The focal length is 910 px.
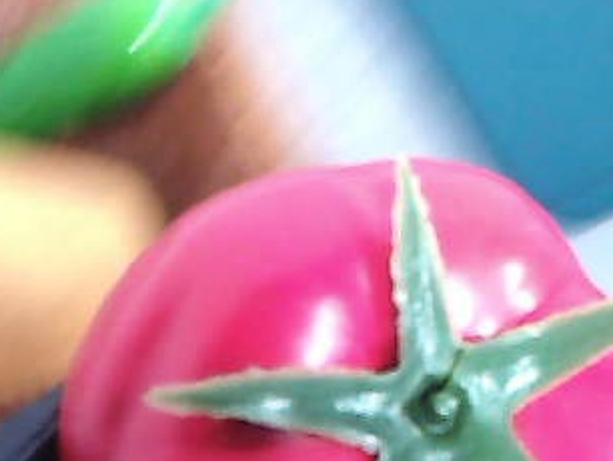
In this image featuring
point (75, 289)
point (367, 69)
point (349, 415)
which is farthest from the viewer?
point (367, 69)

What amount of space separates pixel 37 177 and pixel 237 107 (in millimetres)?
62

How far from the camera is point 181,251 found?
119mm

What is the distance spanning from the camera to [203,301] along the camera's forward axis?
11.0 centimetres

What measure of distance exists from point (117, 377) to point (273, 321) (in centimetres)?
2.1

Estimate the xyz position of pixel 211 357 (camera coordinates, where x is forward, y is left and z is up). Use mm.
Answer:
(105, 11, -14)

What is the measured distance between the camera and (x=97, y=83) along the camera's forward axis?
0.881ft

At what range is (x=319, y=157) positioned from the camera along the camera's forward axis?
0.333 metres

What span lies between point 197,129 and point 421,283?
179mm

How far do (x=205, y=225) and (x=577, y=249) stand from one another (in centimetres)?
22.7

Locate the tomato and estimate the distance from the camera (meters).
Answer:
[377, 403], 0.100 meters

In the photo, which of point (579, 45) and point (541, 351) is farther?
point (579, 45)

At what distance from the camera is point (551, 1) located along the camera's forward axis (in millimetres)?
373

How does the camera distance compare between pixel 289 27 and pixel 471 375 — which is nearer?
pixel 471 375

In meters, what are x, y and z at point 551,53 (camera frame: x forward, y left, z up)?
(0.360, -0.099, 0.072)

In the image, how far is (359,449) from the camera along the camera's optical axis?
101 mm

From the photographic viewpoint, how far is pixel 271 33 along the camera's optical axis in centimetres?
36.5

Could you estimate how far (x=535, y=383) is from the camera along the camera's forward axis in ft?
0.333
